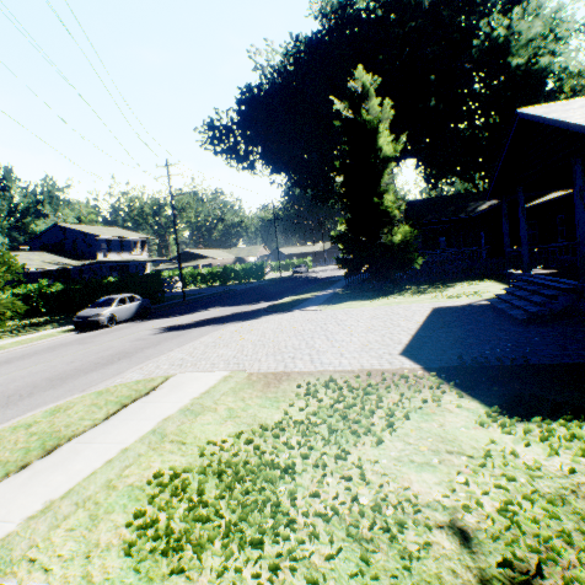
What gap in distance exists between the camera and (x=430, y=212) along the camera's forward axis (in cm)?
3104

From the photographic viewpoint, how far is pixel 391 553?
12.4 ft

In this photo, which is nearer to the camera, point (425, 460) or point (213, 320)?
point (425, 460)

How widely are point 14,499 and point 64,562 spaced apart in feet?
5.06

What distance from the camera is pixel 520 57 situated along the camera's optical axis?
117ft

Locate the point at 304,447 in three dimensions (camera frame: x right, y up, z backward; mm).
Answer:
(157, -2119, -5397)

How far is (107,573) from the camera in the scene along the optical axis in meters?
3.55

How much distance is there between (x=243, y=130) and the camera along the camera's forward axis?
50.5m

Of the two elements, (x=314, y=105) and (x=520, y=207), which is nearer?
(x=520, y=207)

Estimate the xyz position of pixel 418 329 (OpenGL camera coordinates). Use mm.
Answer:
(3926, -1163, -12328)

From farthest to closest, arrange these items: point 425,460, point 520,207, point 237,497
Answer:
point 520,207, point 425,460, point 237,497

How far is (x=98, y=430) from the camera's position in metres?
6.57

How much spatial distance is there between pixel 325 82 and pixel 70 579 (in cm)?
4500

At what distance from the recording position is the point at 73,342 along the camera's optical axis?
57.2ft

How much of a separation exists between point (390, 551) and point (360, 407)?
2.83 meters

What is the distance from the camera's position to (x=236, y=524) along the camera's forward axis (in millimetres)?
4002

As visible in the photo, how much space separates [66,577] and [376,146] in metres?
24.3

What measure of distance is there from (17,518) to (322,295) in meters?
21.9

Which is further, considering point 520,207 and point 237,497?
point 520,207

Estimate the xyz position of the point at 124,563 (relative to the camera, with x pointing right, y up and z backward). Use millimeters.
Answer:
(-1522, -2454, -3582)

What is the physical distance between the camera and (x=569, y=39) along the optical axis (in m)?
35.6

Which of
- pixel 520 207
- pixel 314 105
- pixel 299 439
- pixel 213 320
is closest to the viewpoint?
pixel 299 439

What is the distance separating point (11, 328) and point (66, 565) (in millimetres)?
28527
